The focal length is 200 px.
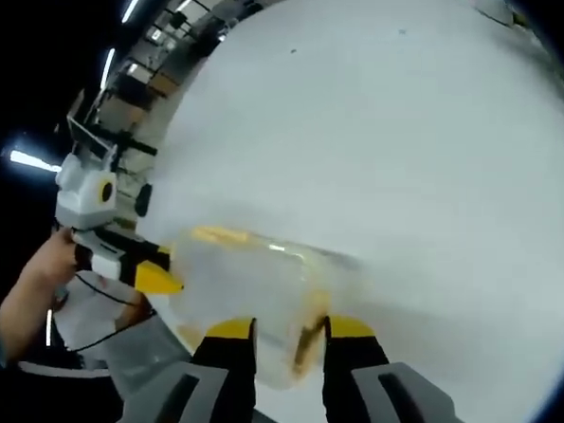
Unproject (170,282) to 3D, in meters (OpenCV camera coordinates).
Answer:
(-0.108, 0.066, 0.162)

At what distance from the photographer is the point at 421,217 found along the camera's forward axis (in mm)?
145

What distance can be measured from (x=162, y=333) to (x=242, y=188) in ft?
1.16

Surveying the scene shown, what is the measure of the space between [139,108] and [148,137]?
1881 mm

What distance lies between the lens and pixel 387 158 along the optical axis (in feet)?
0.57

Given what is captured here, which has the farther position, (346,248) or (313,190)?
(313,190)

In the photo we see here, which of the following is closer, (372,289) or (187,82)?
(372,289)

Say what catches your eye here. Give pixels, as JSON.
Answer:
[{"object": "thin black cable", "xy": [100, 341]}]

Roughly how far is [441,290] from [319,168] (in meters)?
0.17

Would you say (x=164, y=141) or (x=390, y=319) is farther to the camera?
(x=164, y=141)

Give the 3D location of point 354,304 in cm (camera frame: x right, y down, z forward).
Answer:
(6.5, 8.4, 16.0)

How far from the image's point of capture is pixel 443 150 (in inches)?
5.58

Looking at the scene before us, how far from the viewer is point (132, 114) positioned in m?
3.74

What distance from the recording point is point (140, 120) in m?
4.21

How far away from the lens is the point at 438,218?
5.35 inches

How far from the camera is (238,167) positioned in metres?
0.29

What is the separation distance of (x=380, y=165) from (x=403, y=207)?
0.05m

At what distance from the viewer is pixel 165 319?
32.5 centimetres
